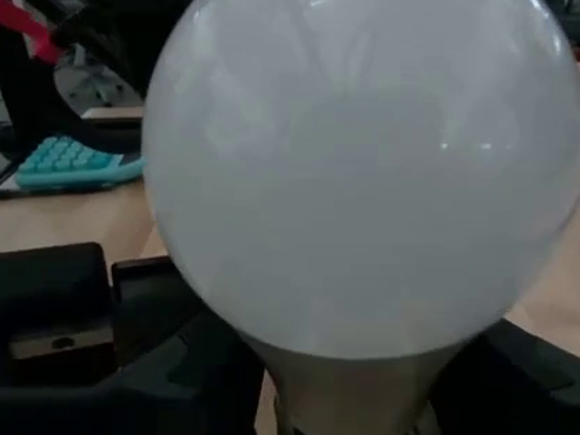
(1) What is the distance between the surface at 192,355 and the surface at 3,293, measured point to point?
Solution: ~0.082m
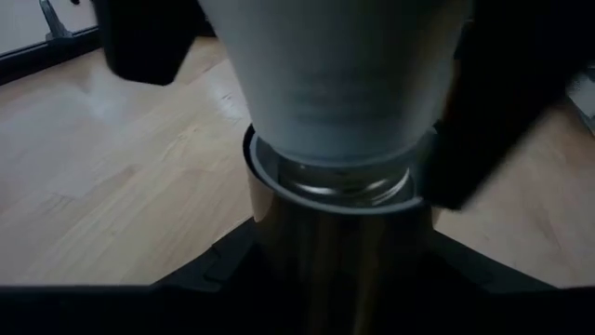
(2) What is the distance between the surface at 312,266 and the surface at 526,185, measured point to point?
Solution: ~0.160m
